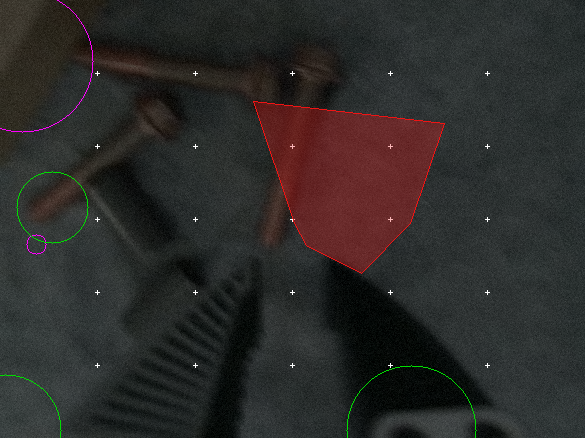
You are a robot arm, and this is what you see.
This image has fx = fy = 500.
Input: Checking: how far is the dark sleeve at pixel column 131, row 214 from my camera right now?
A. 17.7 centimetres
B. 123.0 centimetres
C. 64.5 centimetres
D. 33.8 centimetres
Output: A
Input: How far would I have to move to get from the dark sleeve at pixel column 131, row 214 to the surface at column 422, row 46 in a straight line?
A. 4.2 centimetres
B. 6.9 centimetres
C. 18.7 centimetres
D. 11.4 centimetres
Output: D
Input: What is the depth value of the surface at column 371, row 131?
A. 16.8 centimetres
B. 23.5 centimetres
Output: A
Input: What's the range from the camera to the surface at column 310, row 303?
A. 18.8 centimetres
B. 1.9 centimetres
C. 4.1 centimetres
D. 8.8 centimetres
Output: A
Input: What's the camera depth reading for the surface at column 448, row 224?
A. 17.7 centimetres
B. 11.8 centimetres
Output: A
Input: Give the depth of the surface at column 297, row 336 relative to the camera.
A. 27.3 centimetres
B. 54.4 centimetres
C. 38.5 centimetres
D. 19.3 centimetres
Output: D
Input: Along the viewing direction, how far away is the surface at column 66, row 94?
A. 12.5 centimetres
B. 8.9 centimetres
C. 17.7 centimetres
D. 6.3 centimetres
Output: C
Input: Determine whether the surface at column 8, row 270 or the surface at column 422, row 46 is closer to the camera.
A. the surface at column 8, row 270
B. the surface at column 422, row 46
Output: B
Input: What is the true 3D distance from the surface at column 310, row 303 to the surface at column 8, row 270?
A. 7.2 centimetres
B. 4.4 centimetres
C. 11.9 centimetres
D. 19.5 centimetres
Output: C
